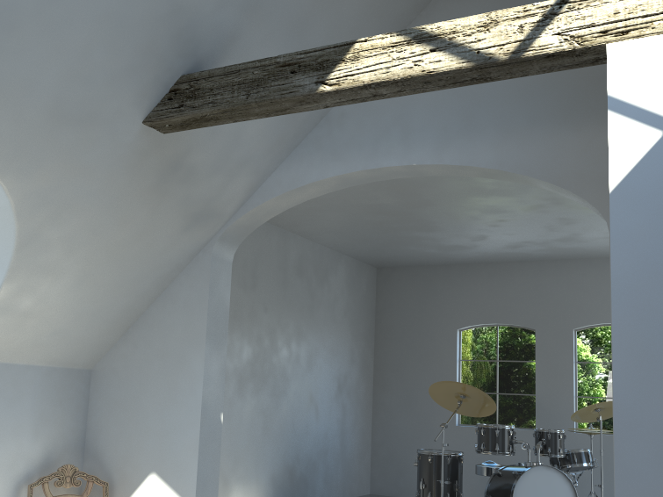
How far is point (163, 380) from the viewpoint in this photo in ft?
17.5

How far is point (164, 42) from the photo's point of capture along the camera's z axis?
153 inches

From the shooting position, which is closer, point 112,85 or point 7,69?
point 7,69

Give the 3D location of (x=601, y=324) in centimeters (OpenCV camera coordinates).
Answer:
(311, 88, 914)

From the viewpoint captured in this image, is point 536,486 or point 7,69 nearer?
point 7,69

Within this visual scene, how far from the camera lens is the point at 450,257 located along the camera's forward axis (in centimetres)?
955

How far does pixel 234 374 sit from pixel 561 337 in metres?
4.10

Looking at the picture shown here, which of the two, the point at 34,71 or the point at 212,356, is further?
the point at 212,356

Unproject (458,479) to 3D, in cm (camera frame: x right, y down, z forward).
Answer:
(119, 216, 727)

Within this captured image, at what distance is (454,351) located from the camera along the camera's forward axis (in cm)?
978

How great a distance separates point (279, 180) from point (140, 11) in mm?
1779

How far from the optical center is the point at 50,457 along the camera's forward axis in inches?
207

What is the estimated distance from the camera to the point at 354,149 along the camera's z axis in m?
5.00

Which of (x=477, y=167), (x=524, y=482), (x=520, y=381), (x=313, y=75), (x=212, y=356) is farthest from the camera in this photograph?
(x=520, y=381)

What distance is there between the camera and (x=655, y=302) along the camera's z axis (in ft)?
9.35

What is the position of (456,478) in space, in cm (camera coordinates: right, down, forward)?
(116, 214, 725)

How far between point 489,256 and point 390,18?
503 cm

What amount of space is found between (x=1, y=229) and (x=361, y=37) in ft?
7.85

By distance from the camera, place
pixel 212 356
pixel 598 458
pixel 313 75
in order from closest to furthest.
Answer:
1. pixel 313 75
2. pixel 212 356
3. pixel 598 458

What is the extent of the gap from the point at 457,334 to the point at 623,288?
701cm

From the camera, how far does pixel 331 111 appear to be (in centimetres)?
513

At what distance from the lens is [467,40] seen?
11.1 feet

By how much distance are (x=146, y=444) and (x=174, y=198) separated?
1.77 metres
